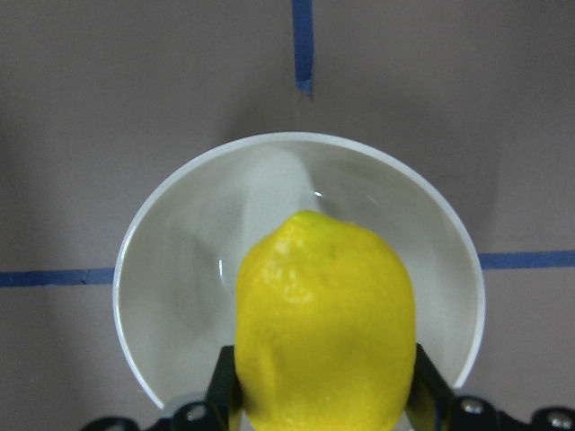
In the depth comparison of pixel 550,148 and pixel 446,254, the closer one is pixel 446,254.
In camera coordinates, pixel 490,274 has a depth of 0.237 m.
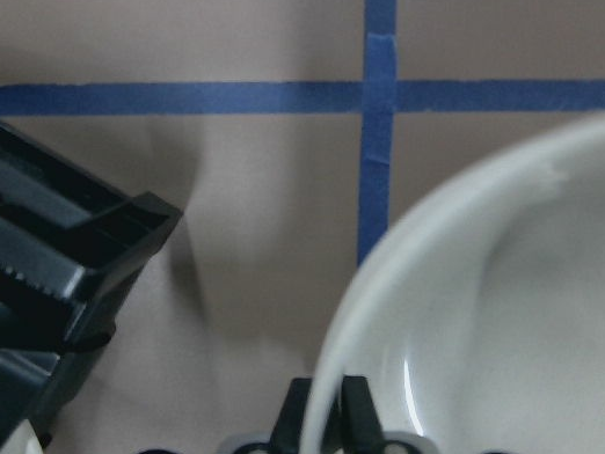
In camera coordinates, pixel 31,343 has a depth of 0.152 m.
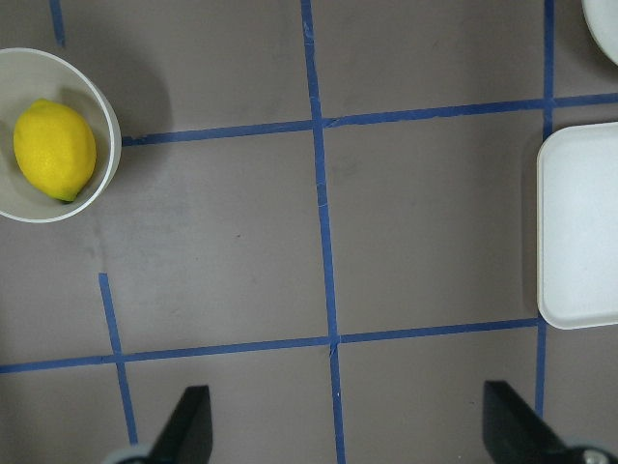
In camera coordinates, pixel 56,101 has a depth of 0.450 m.
